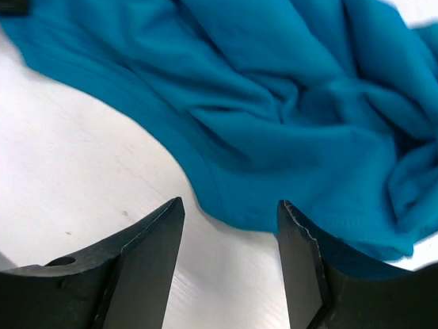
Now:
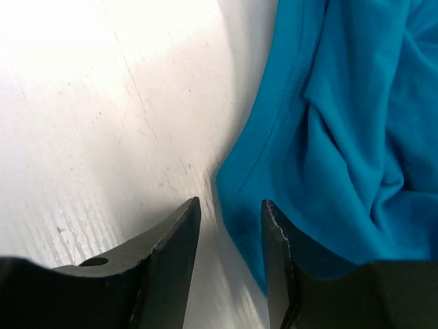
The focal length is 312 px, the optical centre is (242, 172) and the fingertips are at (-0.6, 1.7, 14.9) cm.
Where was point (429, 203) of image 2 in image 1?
[319, 94]
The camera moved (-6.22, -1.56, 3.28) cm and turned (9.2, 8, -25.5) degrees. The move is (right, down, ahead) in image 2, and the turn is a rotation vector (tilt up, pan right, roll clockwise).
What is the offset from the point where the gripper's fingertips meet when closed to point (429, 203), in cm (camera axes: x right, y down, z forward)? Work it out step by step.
In image 1: (319, 94)
Lens distortion: small
Without the rotation = (319, 94) rotated by (-9.2, -8, 25.5) degrees = (288, 175)
Disparity in x = 288 - 429 = -141 px
Pixels from centre = 288 - 242 = 46 px
Depth = (focal length * move right - pixels from centre * move ahead) / disparity = (312 * (-6.22) - 46 * 3.28) / (-141) = (-1940.64 - 150.88) / (-141) = -2091.52 / (-141) = 14.8 cm
Right of the camera = (x - centre x) * depth / focal length = (429 - 242) * 14.8 / 312 = 8.9 cm
Down from the camera = (y - centre y) * depth / focal length = (203 - 172) * 14.8 / 312 = 1.5 cm
Offset = (right, down, depth) - fingertips = (8.9, 1.5, 14.8) - (-0.6, 1.7, 14.9) = (9.5, -0.2, -0.1) cm
Between the fingers? no
